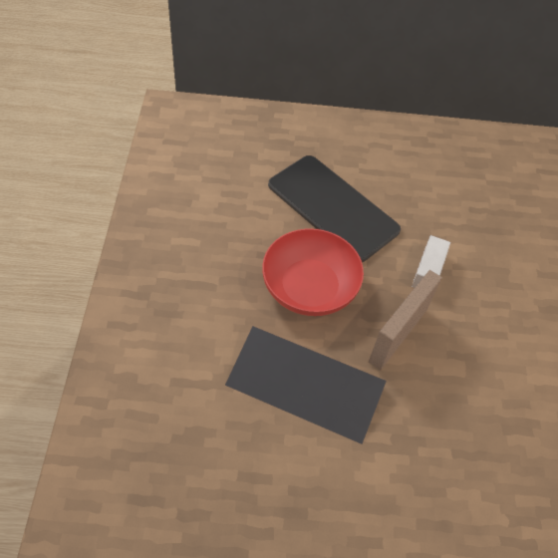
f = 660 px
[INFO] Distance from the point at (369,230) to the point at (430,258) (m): 0.08
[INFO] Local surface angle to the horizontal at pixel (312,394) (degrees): 14
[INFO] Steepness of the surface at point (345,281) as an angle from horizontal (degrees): 29
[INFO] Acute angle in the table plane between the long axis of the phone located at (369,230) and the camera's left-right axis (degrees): 47
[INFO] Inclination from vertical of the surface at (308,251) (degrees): 59
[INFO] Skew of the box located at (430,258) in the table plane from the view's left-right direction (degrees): 68
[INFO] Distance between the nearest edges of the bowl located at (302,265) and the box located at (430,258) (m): 0.06
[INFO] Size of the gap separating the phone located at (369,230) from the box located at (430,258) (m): 0.03
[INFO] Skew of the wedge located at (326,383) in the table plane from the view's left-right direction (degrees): 23
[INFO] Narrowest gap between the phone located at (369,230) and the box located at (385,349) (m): 0.07
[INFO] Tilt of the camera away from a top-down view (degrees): 34
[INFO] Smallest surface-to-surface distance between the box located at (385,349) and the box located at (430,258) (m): 0.02
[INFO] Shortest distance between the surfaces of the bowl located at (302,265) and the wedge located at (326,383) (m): 0.03
